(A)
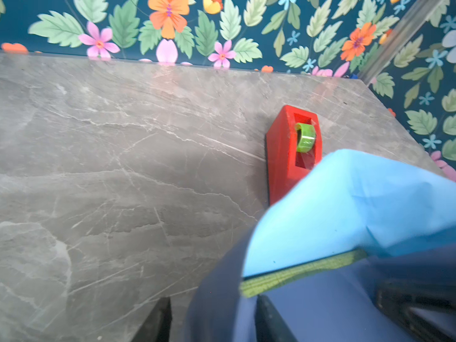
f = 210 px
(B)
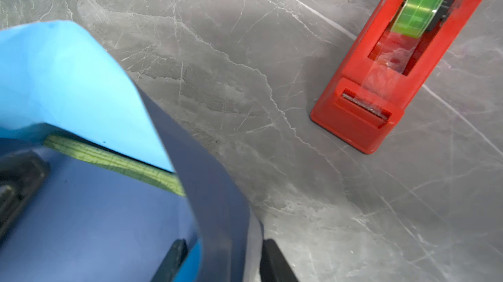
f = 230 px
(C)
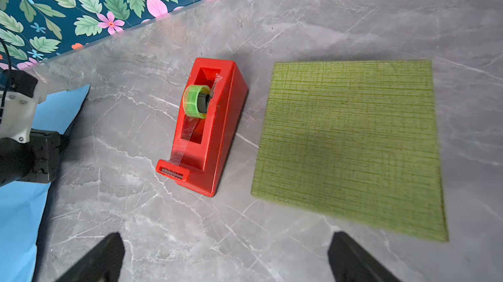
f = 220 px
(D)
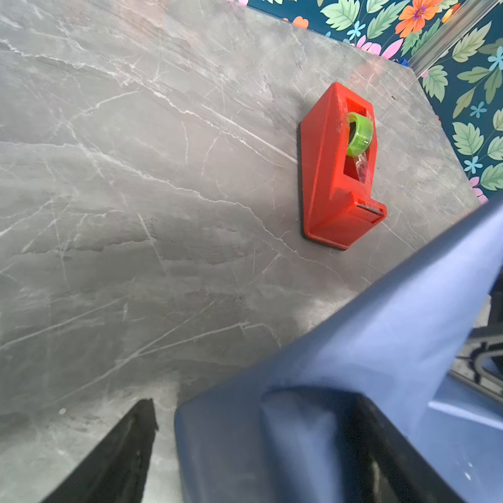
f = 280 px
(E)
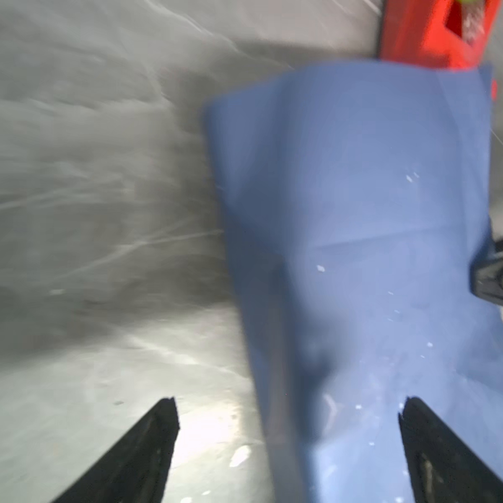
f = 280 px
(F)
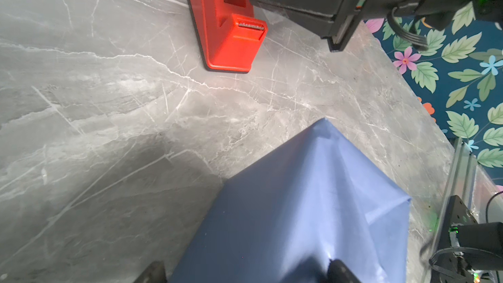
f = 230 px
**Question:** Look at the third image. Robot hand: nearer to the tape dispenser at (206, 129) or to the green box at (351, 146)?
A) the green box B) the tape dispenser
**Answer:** A) the green box

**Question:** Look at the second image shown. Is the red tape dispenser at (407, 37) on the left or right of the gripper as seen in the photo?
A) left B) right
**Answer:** B) right

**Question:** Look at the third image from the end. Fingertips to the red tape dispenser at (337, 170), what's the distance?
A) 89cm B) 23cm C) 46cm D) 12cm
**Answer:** B) 23cm

